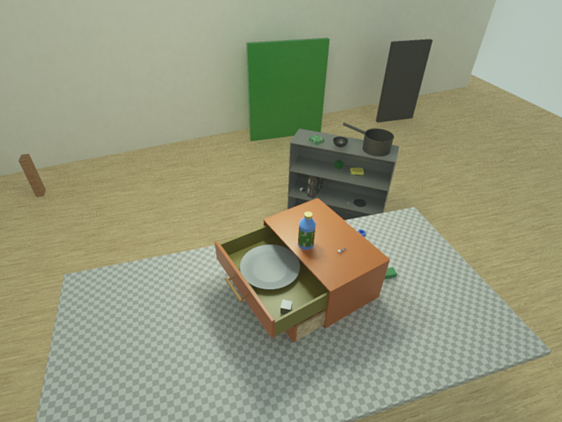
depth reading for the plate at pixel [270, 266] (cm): 149
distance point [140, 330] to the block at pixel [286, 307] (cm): 57
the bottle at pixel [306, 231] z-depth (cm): 137
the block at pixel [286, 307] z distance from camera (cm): 130
